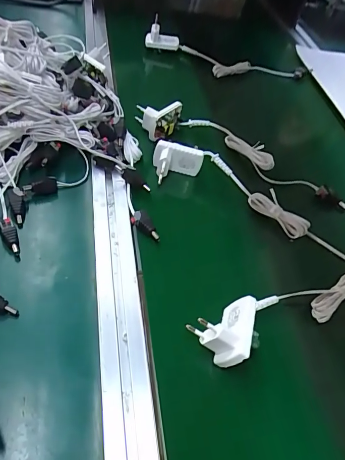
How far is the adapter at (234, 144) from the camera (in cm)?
48.7
